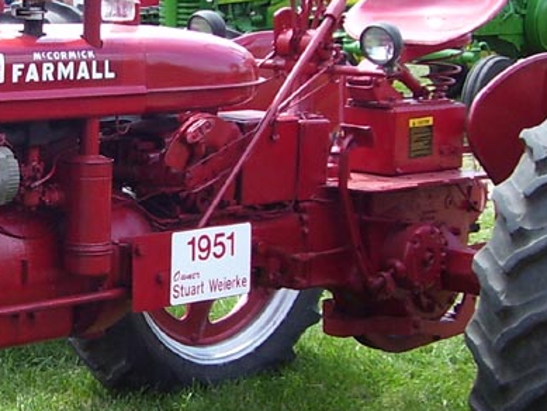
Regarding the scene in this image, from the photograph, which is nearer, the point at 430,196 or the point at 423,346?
the point at 430,196

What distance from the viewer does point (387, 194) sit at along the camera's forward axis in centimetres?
427

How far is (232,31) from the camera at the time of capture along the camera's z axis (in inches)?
493

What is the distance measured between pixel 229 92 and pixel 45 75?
0.68m

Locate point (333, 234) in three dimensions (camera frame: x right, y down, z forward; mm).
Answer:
(190, 90, 4270)

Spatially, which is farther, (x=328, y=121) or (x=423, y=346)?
(x=423, y=346)

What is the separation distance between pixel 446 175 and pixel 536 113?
14.1 inches

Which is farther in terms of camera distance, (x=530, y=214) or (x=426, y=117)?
(x=426, y=117)

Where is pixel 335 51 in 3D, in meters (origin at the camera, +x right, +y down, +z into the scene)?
(0.20, -0.50, 4.33)

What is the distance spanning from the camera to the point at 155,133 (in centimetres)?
379

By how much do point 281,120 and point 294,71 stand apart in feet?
0.51

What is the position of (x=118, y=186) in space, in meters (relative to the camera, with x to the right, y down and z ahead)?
(-0.44, -0.05, 3.78)

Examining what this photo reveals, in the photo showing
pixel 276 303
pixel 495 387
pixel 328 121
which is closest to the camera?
pixel 495 387

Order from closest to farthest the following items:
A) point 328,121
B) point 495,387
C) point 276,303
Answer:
point 495,387, point 328,121, point 276,303

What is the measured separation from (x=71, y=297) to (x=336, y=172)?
1.14m

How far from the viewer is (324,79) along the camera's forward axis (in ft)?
14.0

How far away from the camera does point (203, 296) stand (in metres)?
3.74

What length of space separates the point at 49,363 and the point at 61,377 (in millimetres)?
176

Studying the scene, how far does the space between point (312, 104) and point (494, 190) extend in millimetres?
893

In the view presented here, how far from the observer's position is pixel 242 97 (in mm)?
3848

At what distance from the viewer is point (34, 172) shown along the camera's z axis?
3.38 metres

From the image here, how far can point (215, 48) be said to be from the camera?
3753 millimetres

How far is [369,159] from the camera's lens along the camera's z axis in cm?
431
